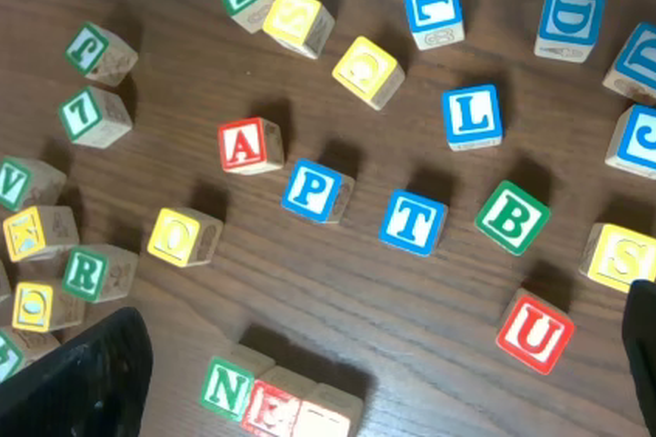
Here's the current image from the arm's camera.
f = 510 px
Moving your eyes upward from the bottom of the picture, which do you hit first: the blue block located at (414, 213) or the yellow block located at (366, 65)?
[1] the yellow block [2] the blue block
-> [2]
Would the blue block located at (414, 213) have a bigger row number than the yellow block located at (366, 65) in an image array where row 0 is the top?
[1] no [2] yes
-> [2]
